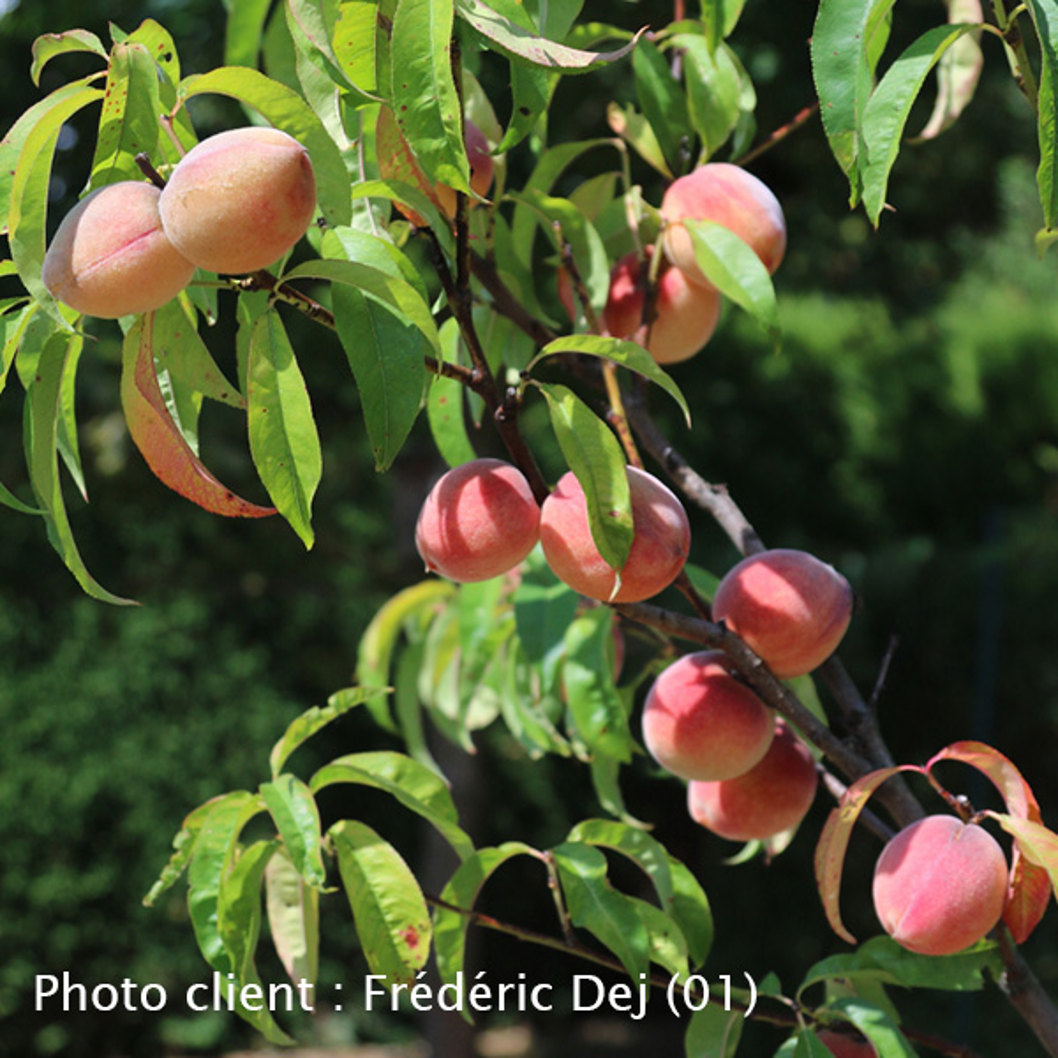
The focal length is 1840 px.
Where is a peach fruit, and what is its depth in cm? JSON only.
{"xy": [646, 543], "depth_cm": 81.3}
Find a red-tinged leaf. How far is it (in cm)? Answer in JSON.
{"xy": [168, 434], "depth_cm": 76.5}
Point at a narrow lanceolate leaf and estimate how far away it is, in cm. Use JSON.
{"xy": [48, 461], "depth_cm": 76.9}
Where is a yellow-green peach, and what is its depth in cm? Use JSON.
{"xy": [240, 200], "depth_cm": 70.6}
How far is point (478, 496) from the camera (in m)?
0.83
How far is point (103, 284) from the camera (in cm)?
71.4
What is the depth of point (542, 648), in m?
1.05
